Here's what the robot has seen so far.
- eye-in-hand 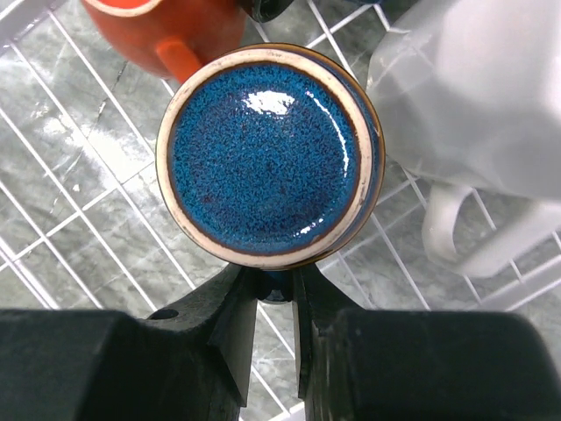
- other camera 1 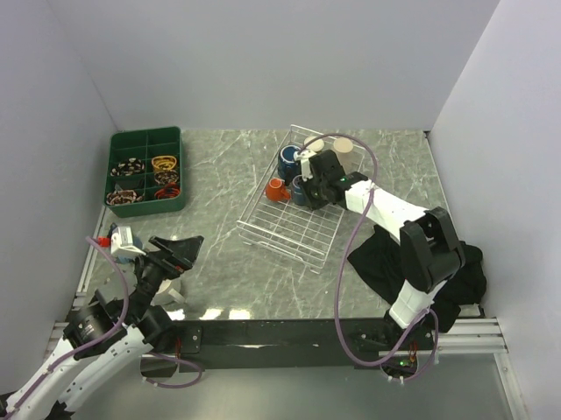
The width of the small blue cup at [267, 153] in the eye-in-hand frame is 6 cm.
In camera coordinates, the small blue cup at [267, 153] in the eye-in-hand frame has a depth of 9 cm.
